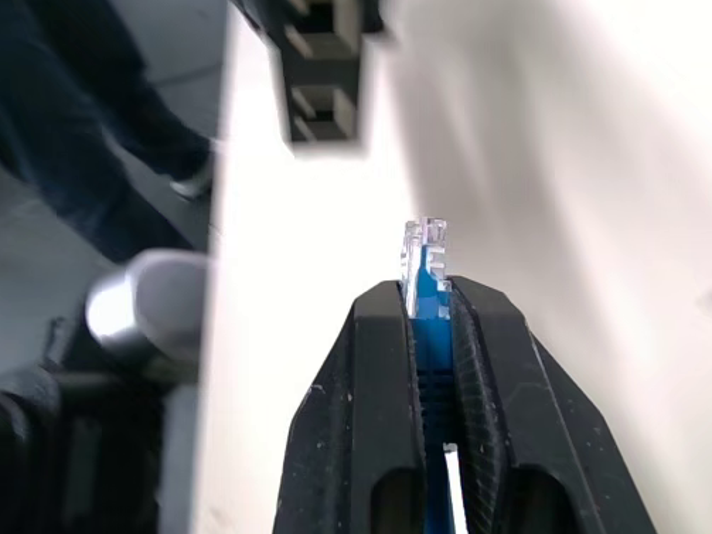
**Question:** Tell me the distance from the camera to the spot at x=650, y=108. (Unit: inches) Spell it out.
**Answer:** eight inches

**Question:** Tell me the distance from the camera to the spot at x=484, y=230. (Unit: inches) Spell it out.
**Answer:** eight inches

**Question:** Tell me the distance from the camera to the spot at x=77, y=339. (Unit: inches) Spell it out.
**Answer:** fifteen inches

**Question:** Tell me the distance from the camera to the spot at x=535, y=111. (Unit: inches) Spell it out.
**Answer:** eight inches

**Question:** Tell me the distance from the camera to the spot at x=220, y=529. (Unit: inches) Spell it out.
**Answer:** seven inches

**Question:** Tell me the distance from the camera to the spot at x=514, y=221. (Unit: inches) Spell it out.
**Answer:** eight inches

